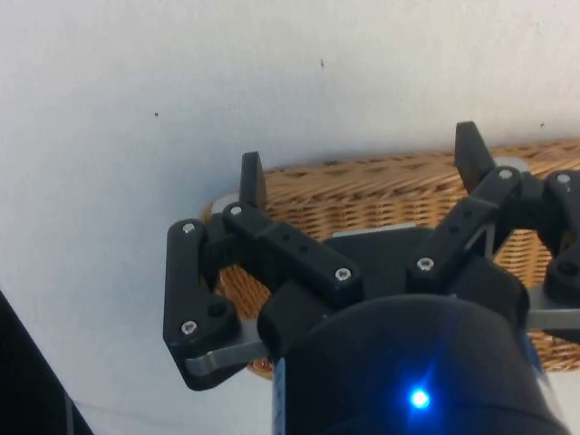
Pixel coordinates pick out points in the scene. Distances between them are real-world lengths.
Work out how far the spot at pixel x=167, y=120 is from the spot at pixel x=68, y=324.
23.8 cm.
Work out how far the spot at pixel x=328, y=84 is from the spot at pixel x=256, y=98.
4.7 cm.
Work out how far the spot at pixel x=495, y=65 is from the spot at pixel x=30, y=331.
44.3 cm.
